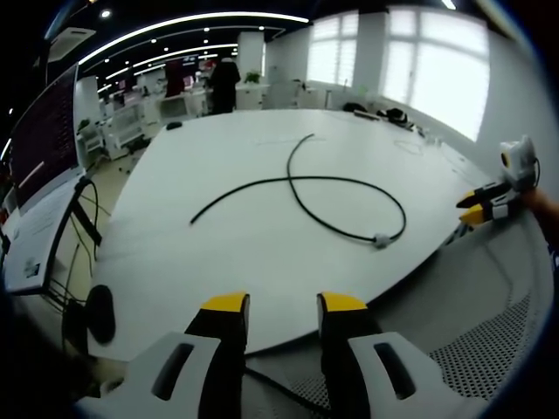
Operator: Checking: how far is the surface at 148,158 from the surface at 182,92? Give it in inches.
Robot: 70.5 in
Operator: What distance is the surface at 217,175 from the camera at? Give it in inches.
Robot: 17.7 in
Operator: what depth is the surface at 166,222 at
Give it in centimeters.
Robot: 31.8 cm
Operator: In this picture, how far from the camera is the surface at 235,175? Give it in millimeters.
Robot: 452 mm
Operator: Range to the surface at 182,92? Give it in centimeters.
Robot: 164.3 cm
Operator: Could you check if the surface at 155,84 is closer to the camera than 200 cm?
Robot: no
